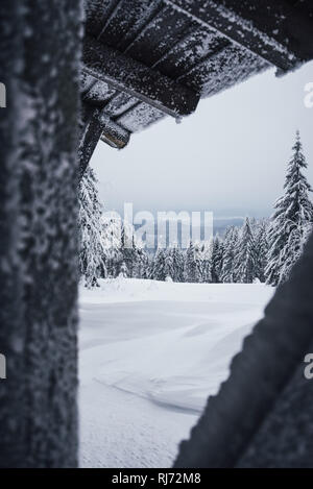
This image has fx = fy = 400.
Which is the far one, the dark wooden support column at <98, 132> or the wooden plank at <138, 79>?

dark wooden support column

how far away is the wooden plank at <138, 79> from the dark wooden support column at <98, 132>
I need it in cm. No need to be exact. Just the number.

81

